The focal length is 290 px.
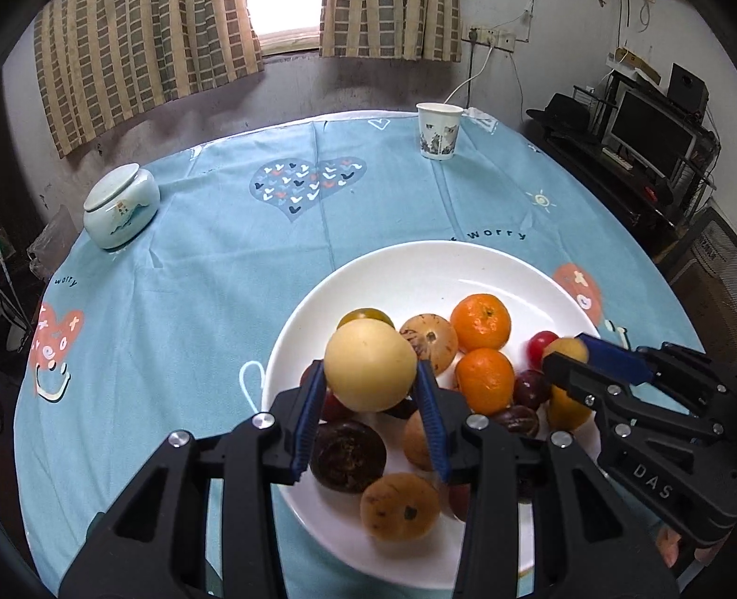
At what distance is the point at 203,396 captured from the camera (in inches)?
7.44

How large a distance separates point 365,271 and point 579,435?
216 mm

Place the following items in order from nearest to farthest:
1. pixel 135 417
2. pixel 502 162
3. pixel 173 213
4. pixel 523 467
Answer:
pixel 523 467 → pixel 135 417 → pixel 173 213 → pixel 502 162

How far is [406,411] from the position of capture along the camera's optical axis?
16.4 centimetres

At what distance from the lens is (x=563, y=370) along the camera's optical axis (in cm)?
12.2

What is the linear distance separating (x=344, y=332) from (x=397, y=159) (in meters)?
0.36

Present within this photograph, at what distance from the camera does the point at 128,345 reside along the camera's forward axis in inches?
8.21

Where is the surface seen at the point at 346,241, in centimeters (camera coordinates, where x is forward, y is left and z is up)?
(28.8, 2.3, 5.9)

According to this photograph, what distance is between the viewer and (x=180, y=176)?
0.39 metres

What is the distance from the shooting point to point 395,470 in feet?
0.52

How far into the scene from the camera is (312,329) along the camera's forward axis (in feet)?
0.65

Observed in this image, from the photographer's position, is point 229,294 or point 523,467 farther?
point 229,294

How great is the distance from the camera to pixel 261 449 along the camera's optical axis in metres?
0.07

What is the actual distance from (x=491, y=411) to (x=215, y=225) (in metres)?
0.34

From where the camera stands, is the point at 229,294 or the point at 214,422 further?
the point at 229,294

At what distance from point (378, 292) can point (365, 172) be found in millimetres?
220

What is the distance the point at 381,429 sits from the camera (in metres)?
0.17

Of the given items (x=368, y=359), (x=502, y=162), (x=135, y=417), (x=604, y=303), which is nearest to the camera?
(x=368, y=359)

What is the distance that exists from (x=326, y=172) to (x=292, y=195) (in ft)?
0.21

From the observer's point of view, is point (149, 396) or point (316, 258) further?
point (316, 258)

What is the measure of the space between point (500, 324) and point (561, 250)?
179mm

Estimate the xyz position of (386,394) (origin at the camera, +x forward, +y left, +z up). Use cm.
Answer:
(10.5, -0.7, -3.6)

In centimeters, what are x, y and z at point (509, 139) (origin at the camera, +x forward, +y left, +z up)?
(44.4, -27.0, 30.6)
